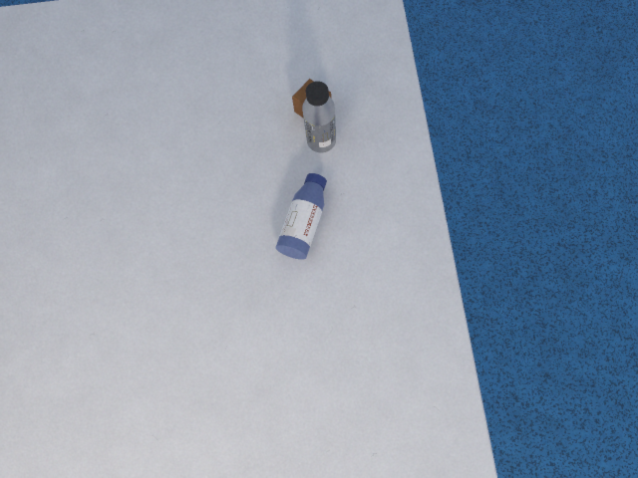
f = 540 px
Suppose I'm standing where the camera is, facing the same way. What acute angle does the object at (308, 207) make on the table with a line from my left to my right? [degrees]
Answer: around 73 degrees
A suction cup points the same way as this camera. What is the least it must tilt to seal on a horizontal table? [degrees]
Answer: around 22 degrees
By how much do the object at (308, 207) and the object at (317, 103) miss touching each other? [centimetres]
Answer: around 5.3 cm
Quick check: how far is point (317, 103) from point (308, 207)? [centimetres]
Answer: around 13.8 cm
